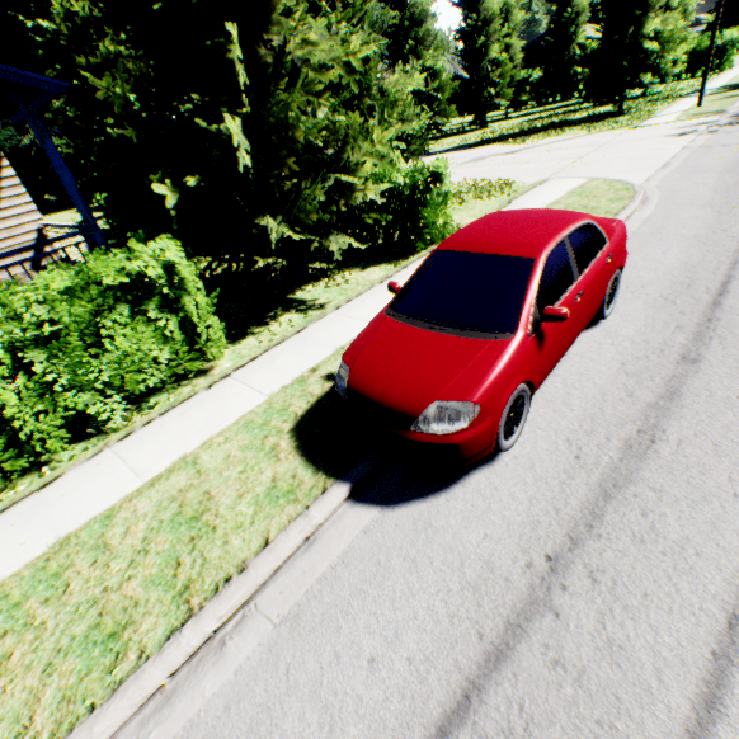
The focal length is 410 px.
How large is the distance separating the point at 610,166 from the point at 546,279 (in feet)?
40.2

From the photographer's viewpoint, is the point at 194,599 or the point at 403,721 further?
the point at 194,599

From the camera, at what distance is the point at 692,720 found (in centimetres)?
218

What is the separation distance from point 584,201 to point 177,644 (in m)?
12.0

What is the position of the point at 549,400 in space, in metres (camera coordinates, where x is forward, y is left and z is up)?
(4.58, -2.07, -0.36)

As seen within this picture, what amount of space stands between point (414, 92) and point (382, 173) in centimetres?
1908

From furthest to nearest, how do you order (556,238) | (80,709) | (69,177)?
(69,177), (556,238), (80,709)

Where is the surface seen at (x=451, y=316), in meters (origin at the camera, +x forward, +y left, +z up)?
(4.24, -0.87, 0.55)

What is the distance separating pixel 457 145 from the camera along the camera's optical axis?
86.7ft

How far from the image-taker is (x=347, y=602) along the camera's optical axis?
125 inches

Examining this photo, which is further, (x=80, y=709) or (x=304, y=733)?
(x=80, y=709)

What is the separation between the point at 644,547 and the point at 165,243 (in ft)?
21.9

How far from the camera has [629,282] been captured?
653 centimetres

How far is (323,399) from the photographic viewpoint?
5.32 metres

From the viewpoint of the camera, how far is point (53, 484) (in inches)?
197

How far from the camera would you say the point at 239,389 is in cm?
597

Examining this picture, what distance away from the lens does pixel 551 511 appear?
343 centimetres

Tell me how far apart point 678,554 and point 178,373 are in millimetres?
6964

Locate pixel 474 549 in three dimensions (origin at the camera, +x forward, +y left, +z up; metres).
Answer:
(3.29, -0.87, -1.48)

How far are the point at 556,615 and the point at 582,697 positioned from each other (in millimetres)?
469

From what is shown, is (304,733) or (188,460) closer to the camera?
(304,733)

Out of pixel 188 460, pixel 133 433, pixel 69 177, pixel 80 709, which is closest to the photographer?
pixel 80 709

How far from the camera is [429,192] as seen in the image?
8904 millimetres
